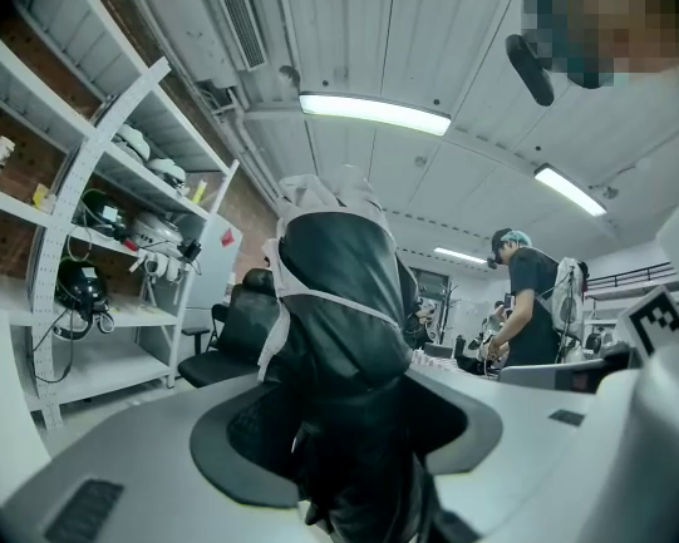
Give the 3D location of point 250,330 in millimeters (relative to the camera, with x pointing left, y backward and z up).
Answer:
(668, -1314, -440)

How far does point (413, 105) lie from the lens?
3.616ft

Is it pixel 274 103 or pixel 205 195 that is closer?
pixel 274 103

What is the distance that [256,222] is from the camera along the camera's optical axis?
10.314ft

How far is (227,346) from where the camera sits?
1.274 meters

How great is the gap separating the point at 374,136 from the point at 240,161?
1.723m

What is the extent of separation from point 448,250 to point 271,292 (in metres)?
3.715

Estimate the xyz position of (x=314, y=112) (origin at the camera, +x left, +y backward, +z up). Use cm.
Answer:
(21.9, -131.9, 134.2)

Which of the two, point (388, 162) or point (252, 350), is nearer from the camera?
point (252, 350)

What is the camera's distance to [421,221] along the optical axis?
331.8 centimetres

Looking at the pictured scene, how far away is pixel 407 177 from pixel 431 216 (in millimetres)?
1060

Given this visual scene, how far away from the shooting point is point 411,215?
327.0 centimetres

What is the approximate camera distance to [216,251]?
156.5cm

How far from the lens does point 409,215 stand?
10.767ft

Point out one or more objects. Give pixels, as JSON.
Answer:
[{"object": "umbrella", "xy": [334, 319]}]

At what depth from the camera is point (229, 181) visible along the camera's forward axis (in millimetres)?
1419

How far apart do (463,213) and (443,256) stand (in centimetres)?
144.3

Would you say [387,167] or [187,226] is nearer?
[187,226]
